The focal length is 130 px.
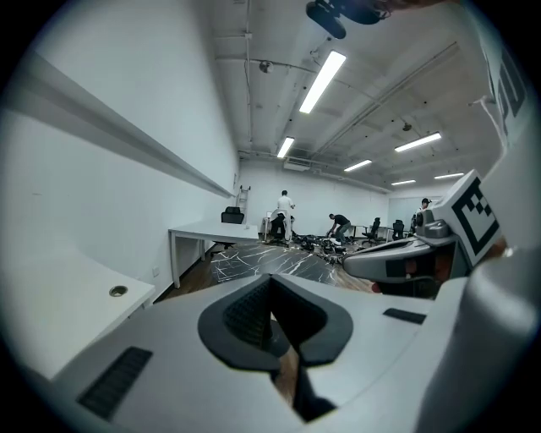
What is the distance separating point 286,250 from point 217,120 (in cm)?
234.1

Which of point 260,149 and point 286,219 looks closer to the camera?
point 286,219

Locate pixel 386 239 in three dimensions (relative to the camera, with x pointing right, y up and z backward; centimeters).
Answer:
(514.3, -118.5, -445.3)

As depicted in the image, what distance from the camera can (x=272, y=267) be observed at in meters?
0.72

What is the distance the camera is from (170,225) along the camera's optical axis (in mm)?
1211

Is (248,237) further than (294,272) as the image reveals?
Yes

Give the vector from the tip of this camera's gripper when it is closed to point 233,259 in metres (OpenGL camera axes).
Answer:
(-0.251, -0.250, -0.683)

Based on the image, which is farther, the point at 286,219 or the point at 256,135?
the point at 256,135

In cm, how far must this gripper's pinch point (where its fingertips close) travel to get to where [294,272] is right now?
64.2

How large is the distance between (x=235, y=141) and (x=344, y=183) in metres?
5.05

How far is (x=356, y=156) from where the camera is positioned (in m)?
4.37

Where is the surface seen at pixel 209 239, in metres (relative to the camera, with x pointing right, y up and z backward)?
(-0.650, -0.282, -1.260)

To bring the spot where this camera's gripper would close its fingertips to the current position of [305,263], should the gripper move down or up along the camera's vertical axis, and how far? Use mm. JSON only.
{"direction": "down", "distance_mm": 292}

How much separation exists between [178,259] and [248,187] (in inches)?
163.69

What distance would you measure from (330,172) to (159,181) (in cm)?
582.0

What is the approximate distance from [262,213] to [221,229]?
3592 millimetres

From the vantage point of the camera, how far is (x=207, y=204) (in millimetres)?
2388

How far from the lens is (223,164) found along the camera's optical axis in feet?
9.02

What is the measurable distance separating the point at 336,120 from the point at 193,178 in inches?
139.33

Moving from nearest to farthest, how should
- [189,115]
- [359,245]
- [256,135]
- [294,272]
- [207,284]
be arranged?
[294,272], [189,115], [207,284], [256,135], [359,245]

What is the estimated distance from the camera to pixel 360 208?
5459 mm

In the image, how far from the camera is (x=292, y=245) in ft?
12.66

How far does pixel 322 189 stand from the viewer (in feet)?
17.73

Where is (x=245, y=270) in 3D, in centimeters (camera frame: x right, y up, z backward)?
(-13.8, -31.5, -66.1)

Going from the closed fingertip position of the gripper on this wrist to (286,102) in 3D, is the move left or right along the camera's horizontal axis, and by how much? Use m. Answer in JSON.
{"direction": "right", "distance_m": 0.347}

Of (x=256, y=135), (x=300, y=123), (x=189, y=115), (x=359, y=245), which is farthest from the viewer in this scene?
(x=359, y=245)

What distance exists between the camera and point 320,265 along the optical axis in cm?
80.1
